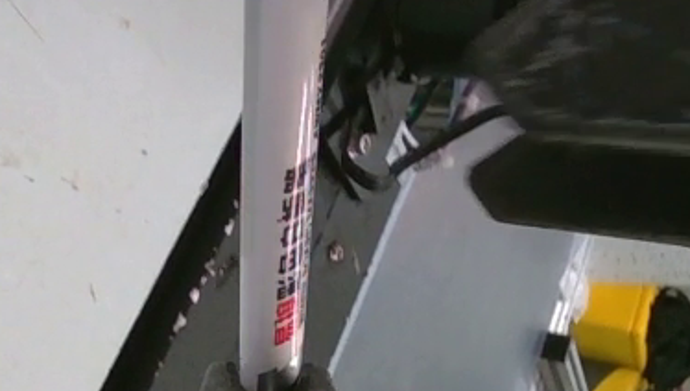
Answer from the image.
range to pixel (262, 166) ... 10.6 centimetres
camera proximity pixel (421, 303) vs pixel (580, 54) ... pixel (580, 54)
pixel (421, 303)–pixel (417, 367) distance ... 4.5 centimetres
